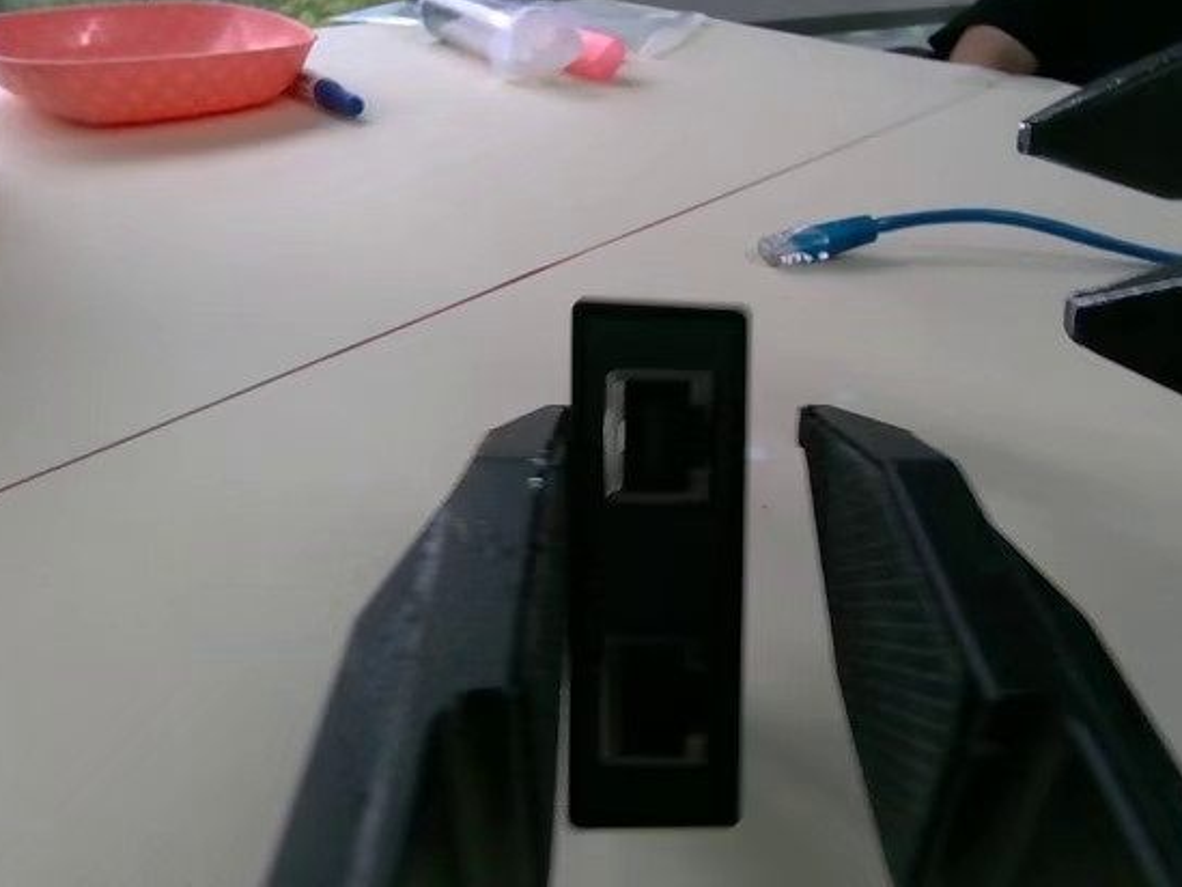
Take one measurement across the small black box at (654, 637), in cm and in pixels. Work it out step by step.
Physical size ≈ 5.5 cm
Edge pixels: (651, 826), (660, 303)
Size in pixels = sqrt((660 - 651)^2 + (826 - 303)^2) = 523 px
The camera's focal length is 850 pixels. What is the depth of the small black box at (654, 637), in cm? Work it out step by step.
Distance = focal length * physical size / size in pixels = 850 * 5.5 / 523 = 8.9 cm
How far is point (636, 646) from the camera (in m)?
0.091
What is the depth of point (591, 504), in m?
0.093
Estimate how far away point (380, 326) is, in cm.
25.5
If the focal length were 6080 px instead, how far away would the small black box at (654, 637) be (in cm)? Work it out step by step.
Distance = focal length * physical size / size in pixels = 6080 * 5.5 / 523 = 63.9 cm
